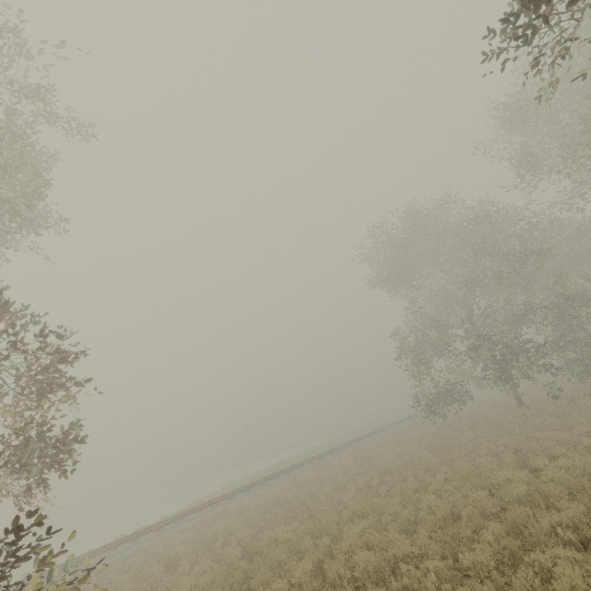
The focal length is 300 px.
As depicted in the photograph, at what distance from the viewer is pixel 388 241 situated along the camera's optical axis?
22578 millimetres

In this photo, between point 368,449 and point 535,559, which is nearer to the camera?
point 535,559

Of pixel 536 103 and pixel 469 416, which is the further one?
pixel 469 416

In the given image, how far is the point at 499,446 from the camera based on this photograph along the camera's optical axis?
1374 cm

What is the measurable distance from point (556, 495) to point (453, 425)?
1649 centimetres

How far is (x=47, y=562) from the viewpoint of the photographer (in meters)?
4.93

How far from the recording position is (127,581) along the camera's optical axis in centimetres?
1193

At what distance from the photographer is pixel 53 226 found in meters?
11.1

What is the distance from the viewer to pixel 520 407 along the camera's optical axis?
19.4 m

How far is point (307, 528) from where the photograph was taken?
35.0 feet

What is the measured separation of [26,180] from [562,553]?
52.2 ft

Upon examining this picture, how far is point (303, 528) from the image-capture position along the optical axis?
1064cm

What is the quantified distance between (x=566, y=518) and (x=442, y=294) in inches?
817

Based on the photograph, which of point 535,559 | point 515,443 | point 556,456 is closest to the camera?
point 535,559

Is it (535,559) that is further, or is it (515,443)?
(515,443)

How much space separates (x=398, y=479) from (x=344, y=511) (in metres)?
2.94

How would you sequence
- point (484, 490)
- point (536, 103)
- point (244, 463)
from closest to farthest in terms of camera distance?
point (484, 490) < point (536, 103) < point (244, 463)

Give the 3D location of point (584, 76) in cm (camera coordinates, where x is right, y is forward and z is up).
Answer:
(356, 364, 270)

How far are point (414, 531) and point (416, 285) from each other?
1766 cm

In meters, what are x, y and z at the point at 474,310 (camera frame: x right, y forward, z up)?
(12.38, 20.47, -1.06)

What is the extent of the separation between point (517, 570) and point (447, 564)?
161cm
